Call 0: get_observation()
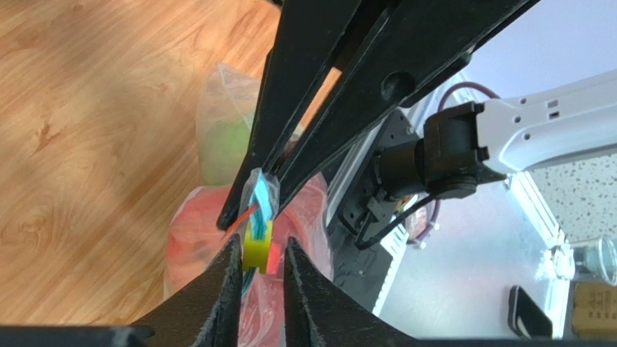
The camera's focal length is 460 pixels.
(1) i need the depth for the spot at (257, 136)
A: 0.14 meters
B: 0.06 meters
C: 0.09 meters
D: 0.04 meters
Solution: A: 0.14 meters
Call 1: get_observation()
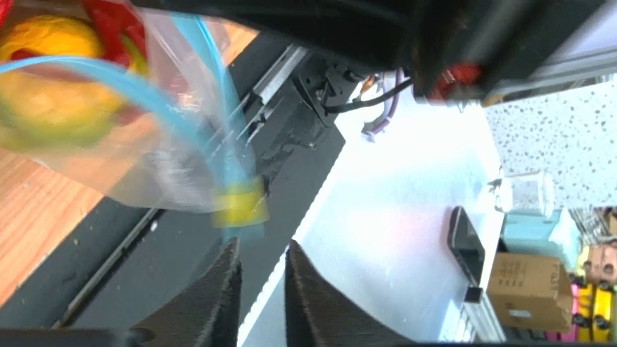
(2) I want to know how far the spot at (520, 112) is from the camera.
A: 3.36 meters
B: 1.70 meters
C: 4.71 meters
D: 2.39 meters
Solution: D: 2.39 meters
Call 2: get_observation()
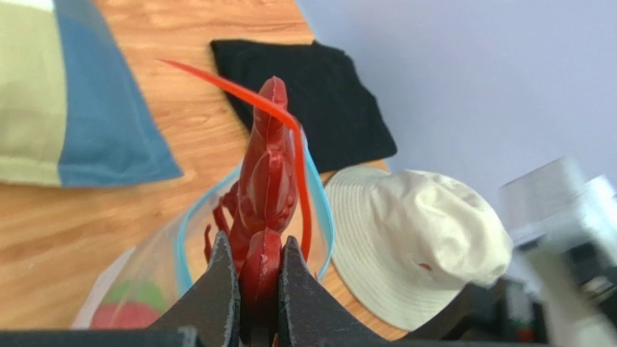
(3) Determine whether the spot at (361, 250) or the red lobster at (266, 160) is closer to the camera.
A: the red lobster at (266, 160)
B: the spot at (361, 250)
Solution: A: the red lobster at (266, 160)
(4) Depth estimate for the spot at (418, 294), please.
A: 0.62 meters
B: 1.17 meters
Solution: A: 0.62 meters
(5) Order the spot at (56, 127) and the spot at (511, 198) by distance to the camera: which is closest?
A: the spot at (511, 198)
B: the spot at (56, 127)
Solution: A: the spot at (511, 198)
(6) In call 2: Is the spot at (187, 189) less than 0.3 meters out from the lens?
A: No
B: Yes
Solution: A: No
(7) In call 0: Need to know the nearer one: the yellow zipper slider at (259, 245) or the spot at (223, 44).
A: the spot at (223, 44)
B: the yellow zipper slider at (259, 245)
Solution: B: the yellow zipper slider at (259, 245)
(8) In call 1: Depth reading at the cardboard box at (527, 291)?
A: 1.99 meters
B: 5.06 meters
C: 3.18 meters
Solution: C: 3.18 meters
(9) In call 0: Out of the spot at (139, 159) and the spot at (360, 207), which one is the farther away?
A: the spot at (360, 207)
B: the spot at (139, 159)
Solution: A: the spot at (360, 207)
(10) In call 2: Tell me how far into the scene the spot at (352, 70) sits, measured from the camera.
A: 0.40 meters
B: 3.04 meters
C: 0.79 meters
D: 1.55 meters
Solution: C: 0.79 meters
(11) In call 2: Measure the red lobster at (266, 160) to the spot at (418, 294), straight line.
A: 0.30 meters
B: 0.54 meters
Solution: B: 0.54 meters
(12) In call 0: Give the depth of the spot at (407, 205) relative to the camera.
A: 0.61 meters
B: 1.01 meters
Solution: A: 0.61 meters
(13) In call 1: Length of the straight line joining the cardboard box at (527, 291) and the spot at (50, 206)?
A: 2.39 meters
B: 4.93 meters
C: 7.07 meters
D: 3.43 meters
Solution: D: 3.43 meters
